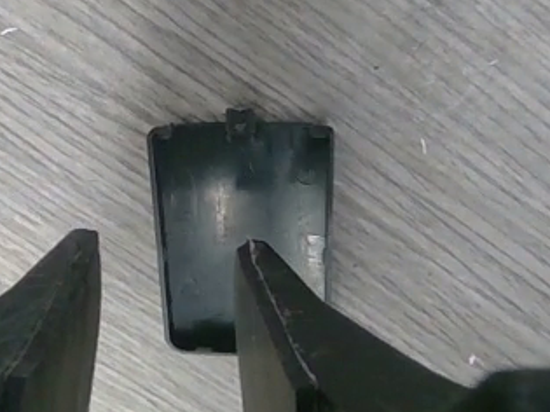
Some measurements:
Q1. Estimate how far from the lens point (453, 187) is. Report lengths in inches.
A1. approx. 6.6 in

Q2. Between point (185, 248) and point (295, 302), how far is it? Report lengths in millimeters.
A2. approx. 69 mm

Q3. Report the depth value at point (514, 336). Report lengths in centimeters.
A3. approx. 18.5 cm

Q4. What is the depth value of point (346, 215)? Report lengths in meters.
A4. approx. 0.171 m

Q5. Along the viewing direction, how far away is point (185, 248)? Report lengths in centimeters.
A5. approx. 17.2 cm

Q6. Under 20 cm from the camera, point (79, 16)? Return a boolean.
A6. true

